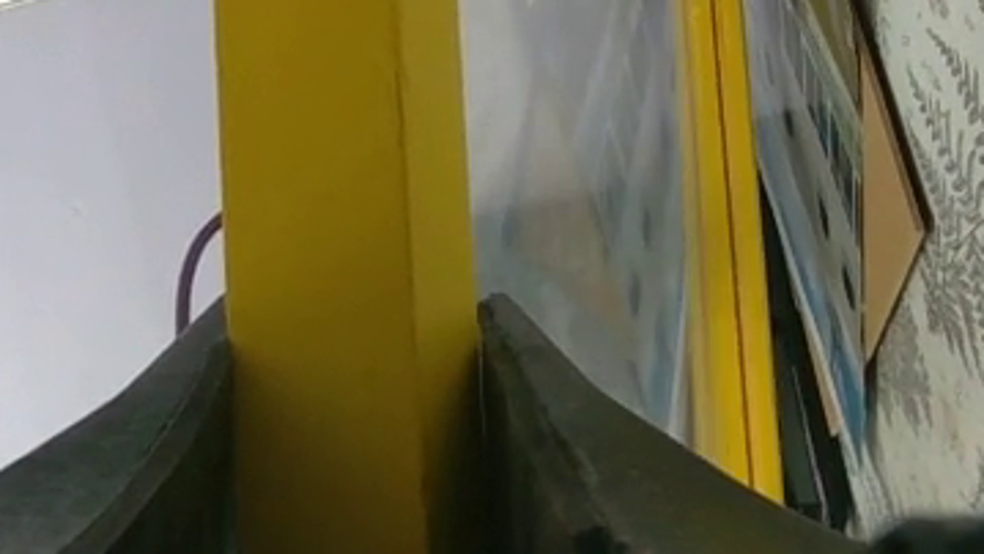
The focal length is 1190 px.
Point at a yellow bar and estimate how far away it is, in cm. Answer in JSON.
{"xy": [349, 256], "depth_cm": 11.1}
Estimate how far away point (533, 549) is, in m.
0.095
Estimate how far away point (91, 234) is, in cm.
110.6
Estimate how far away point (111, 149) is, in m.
1.105
